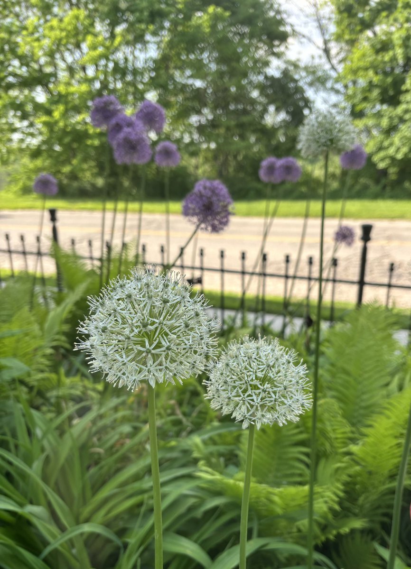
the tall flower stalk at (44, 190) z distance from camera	1.74 meters
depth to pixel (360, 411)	1.25 meters
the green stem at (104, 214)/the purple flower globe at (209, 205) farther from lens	The green stem
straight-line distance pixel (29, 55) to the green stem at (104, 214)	1.23 meters
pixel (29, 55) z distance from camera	2.20 meters
